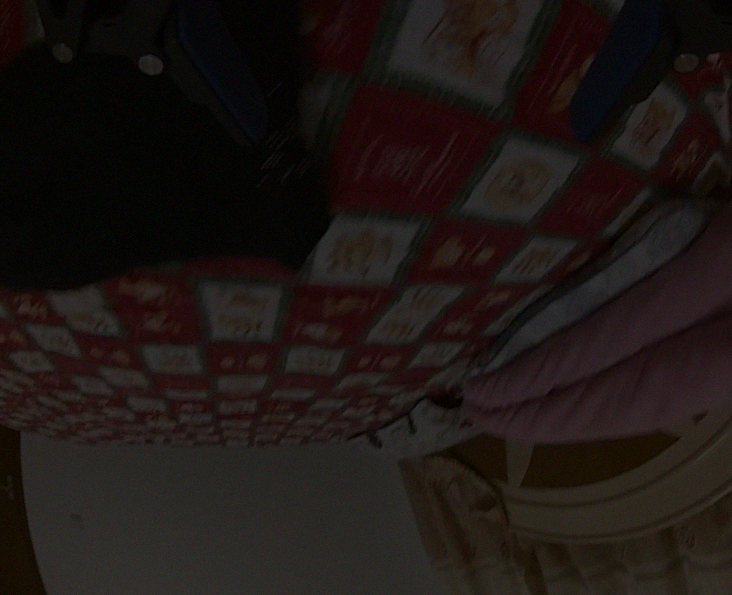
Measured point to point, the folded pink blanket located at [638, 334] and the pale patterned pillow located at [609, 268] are 9 cm apart.
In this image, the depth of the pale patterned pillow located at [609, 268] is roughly 35 cm.
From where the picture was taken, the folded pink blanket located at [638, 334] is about 34 cm away.
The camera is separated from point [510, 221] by 29 cm.
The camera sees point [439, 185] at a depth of 24 cm.
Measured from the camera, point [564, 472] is 84 cm away.
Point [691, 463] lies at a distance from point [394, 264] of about 78 cm.
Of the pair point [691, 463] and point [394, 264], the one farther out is point [691, 463].
